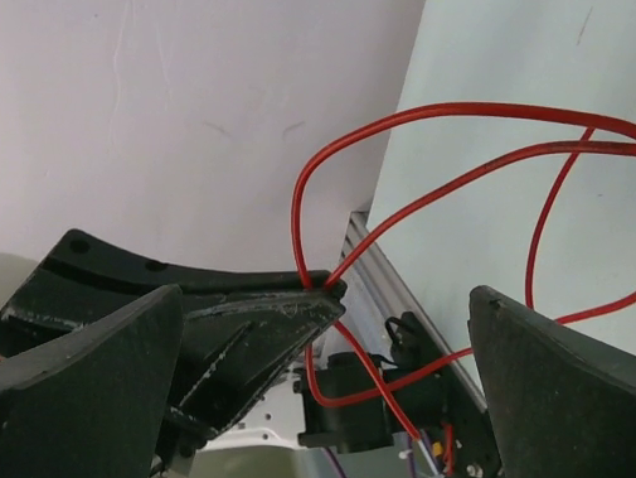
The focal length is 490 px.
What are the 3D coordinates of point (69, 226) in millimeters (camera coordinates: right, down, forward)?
(-320, -16, 638)

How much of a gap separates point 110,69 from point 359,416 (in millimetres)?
453

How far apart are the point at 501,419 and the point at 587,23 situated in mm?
337

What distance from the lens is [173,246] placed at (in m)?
0.694

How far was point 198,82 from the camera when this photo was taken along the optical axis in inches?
22.94

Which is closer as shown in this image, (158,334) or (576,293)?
(158,334)

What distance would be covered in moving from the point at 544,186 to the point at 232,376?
0.296 meters

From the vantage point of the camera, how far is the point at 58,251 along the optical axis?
206 mm

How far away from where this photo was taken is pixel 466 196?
47.9 cm

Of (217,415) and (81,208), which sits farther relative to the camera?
(81,208)

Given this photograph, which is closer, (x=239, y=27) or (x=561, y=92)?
(x=561, y=92)

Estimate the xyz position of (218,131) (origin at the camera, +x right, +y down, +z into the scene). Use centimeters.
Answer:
(-12.5, -13.5, 62.2)

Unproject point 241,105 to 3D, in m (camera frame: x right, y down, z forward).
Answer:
(-0.095, -0.165, 0.611)

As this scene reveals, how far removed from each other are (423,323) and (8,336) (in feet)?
1.441

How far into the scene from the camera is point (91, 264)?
0.206 m

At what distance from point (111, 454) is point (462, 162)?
0.445m

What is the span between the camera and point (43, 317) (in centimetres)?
18.4

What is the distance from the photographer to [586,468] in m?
0.080

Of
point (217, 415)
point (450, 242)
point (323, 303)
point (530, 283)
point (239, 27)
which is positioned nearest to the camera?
point (323, 303)

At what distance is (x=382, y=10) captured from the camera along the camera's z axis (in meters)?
0.592

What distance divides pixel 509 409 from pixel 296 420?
0.370m

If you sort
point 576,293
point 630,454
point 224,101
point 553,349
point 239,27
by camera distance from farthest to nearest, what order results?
point 224,101 > point 239,27 > point 576,293 > point 553,349 > point 630,454

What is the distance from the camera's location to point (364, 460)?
665mm
